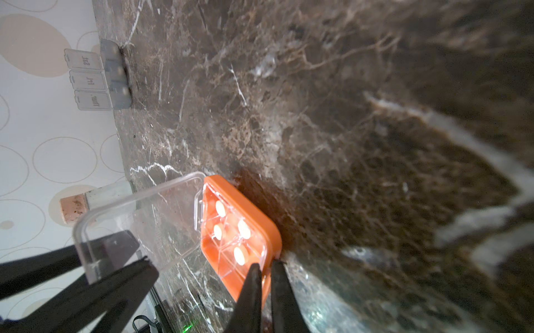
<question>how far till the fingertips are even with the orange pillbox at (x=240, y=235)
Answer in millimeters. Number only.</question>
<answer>27</answer>
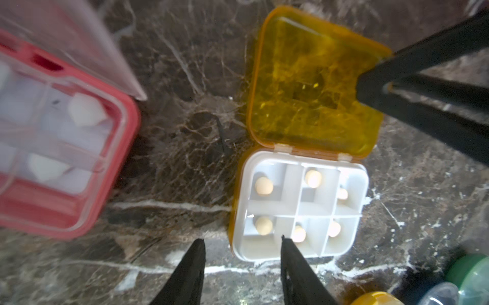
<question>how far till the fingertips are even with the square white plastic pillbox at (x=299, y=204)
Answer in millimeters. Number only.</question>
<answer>17</answer>
